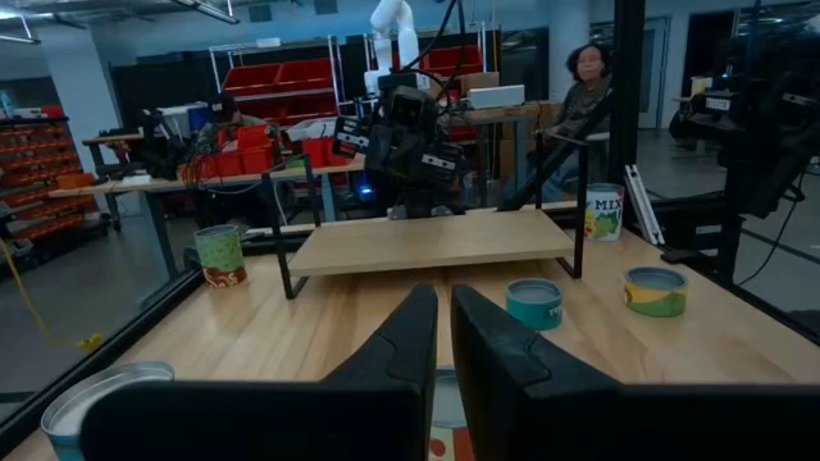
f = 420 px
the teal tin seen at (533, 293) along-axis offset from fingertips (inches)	13
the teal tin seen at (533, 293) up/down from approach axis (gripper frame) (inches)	down: 7
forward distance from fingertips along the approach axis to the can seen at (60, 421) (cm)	9
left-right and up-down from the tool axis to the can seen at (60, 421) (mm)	left: 210, down: 124
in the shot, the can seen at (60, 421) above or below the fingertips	below
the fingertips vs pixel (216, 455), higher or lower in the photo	higher
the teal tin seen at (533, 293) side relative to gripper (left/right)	right
